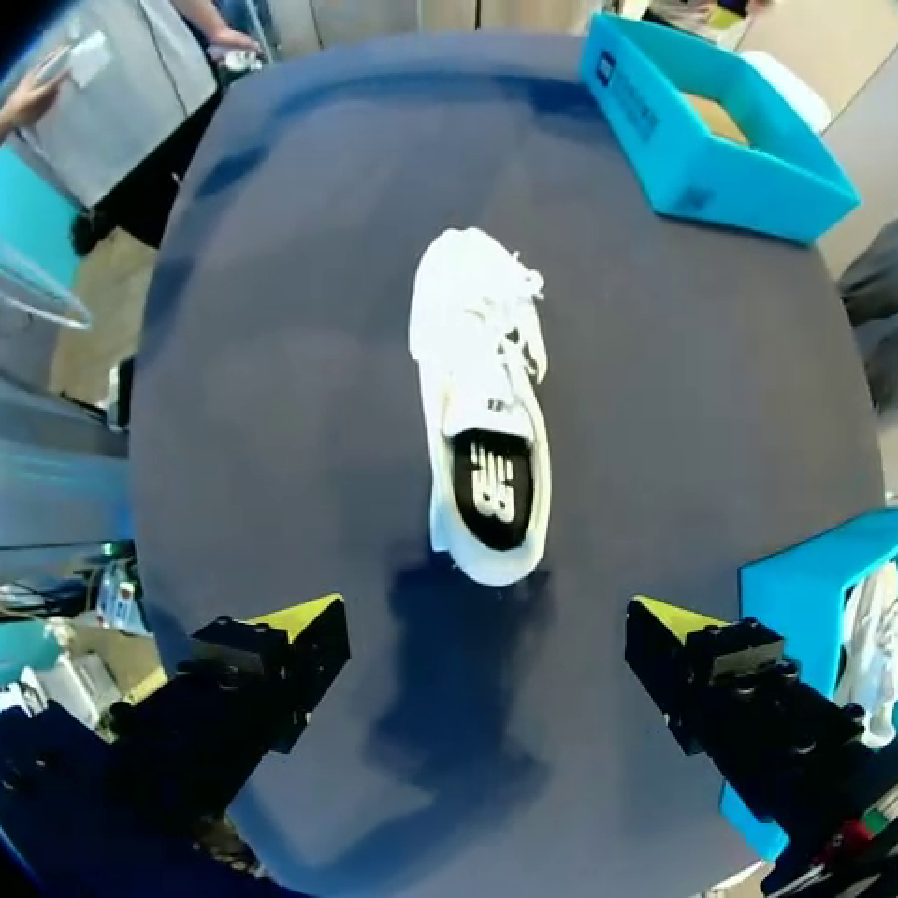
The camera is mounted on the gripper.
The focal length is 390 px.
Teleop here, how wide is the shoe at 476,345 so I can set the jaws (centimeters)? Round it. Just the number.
7
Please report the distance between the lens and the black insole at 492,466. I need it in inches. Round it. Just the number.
12
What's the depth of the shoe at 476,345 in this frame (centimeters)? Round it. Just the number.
25
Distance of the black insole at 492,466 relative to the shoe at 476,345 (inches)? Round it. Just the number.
4
